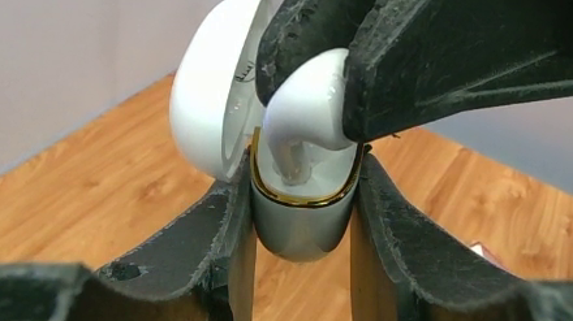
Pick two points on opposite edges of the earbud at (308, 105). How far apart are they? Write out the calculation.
Real span ~ 1.4 cm
Opposite edges: (288, 78), (341, 149)
Span in the image = sqrt((341 - 288)**2 + (149 - 78)**2) = 89 px
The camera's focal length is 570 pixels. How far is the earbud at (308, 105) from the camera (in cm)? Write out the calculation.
Depth = focal length * real span / span in the image = 570 * 1.4 / 89 = 9.0 cm
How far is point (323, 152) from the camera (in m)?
0.109
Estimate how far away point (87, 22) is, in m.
0.692
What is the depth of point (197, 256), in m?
0.082
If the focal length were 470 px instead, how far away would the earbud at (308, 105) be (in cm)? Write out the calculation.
Depth = focal length * real span / span in the image = 470 * 1.4 / 89 = 7.4 cm
